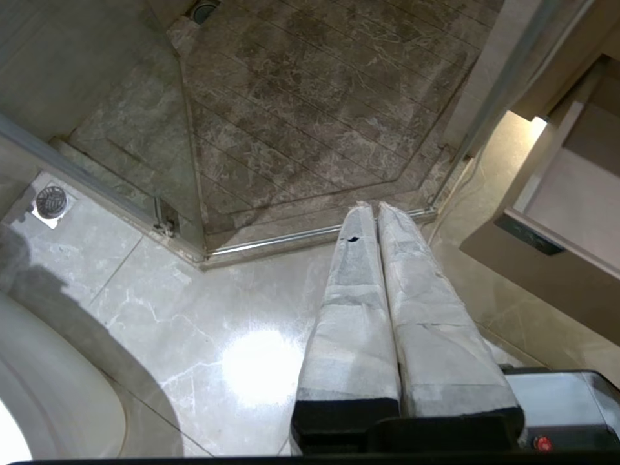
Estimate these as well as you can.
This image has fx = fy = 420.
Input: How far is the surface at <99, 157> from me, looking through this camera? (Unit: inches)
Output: 40.9 in
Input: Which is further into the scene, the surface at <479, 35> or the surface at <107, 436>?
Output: The surface at <479, 35>
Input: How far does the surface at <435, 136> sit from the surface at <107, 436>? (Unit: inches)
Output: 37.4 in
